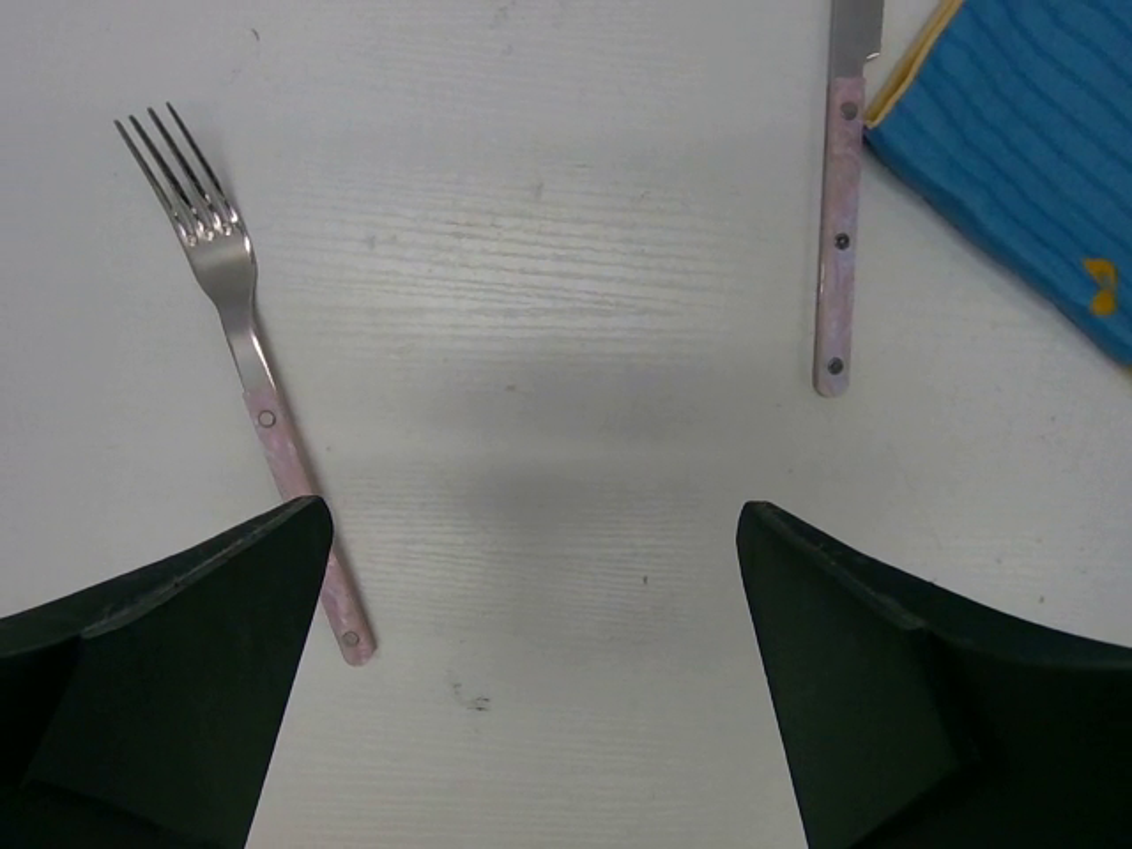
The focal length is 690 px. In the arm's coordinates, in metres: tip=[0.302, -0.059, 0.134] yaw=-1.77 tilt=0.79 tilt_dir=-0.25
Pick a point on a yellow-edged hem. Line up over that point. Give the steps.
Yellow-edged hem: at (913, 61)
Where the gripper would land: (532, 451)
Gap right in the picture ≈ 0.136 m
Gap up in the picture ≈ 0.141 m
Picture right, in the arm's axes = (cos(yaw), sin(yaw)) = (cos(-1.77), sin(-1.77)) = (-0.198, -0.980)
Picture up, in the arm's axes = (-sin(yaw), cos(yaw)) = (0.980, -0.198)
Move = gap right * picture right + gap up * picture up = 0.136 * (-0.198, -0.980) + 0.141 * (0.980, -0.198) = (0.111, -0.161) m
Goal = tip + move = (0.302, -0.059) + (0.111, -0.161) = (0.413, -0.220) m
Distance to move = sqrt(0.111^2 + (-0.161)^2) = 0.196 m
Lined up to begin with (within 0.02 m)? 0.196 >= 0.02, so no
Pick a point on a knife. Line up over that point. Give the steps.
Knife: at (832, 352)
Where the gripper would land: (532, 451)
Gap right in the picture ≈ 0.114 m
Gap up in the picture ≈ 0.038 m
Picture right, in the arm's axes = (cos(yaw), sin(yaw)) = (cos(-1.77), sin(-1.77)) = (-0.198, -0.980)
Picture up, in the arm's axes = (-sin(yaw), cos(yaw)) = (0.980, -0.198)
Move = gap right * picture right + gap up * picture up = 0.114 * (-0.198, -0.980) + 0.038 * (0.980, -0.198) = (0.015, -0.119) m
Goal = tip + move = (0.302, -0.059) + (0.015, -0.119) = (0.317, -0.178) m
Distance to move = sqrt(0.015^2 + (-0.119)^2) = 0.120 m
Lined up to begin with (within 0.02 m)? 0.120 >= 0.02, so no
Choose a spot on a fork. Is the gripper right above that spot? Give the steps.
Fork: at (206, 221)
Where the gripper would land: (532, 451)
Gap right in the picture ≈ -0.121 m
Gap up in the picture ≈ 0.087 m
Picture right, in the arm's axes = (cos(yaw), sin(yaw)) = (cos(-1.77), sin(-1.77)) = (-0.198, -0.980)
Picture up, in the arm's axes = (-sin(yaw), cos(yaw)) = (0.980, -0.198)
Move = gap right * picture right + gap up * picture up = -0.121 * (-0.198, -0.980) + 0.087 * (0.980, -0.198) = (0.109, 0.101) m
Goal = tip + move = (0.302, -0.059) + (0.109, 0.101) = (0.411, 0.042) m
Distance to move = sqrt(0.109^2 + 0.101^2) = 0.149 m
Lined up (within 0.02 m)? 0.149 >= 0.02, so no
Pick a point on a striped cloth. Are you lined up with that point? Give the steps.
Striped cloth: at (1003, 115)
Where the gripper would land: (532, 451)
Gap right in the picture ≈ 0.171 m
Gap up in the picture ≈ 0.123 m
Picture right, in the arm's axes = (cos(yaw), sin(yaw)) = (cos(-1.77), sin(-1.77)) = (-0.198, -0.980)
Picture up, in the arm's axes = (-sin(yaw), cos(yaw)) = (0.980, -0.198)
Move = gap right * picture right + gap up * picture up = 0.171 * (-0.198, -0.980) + 0.123 * (0.980, -0.198) = (0.087, -0.192) m
Goal = tip + move = (0.302, -0.059) + (0.087, -0.192) = (0.389, -0.251) m
Distance to move = sqrt(0.087^2 + (-0.192)^2) = 0.211 m
Lined up (within 0.02 m)? 0.211 >= 0.02, so no
